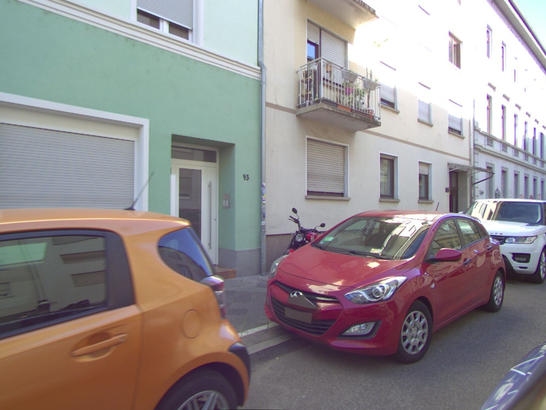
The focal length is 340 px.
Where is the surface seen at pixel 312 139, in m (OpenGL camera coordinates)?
(1.02, 1.62, -8.83)

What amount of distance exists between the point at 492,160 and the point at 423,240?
17.8 metres

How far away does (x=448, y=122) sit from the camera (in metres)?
14.8

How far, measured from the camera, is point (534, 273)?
7226 millimetres

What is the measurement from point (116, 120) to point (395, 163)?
9402 mm

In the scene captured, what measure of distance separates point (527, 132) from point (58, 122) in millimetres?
28097

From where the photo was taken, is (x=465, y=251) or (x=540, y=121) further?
(x=540, y=121)

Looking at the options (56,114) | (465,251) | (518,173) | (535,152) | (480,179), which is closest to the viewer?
(465,251)

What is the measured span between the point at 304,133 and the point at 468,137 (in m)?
11.6

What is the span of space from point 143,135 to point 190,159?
1417 millimetres

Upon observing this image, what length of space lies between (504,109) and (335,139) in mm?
16401

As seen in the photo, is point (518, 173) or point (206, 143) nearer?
point (206, 143)

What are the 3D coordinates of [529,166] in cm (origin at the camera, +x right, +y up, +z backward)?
(1754, 255, -2452)

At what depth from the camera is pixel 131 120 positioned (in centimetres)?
540

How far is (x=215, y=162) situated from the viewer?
24.0 feet

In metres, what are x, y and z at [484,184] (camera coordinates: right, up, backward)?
(10.68, 0.99, -17.94)

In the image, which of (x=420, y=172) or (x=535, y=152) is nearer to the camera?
(x=420, y=172)

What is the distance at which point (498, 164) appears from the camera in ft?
64.3

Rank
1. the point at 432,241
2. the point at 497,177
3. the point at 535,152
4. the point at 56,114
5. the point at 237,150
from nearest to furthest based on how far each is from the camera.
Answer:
1. the point at 432,241
2. the point at 56,114
3. the point at 237,150
4. the point at 497,177
5. the point at 535,152

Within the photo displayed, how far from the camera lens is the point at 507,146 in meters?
20.9

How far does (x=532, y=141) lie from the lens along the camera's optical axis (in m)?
25.1

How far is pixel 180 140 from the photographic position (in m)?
6.64

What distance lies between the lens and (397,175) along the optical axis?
11900mm
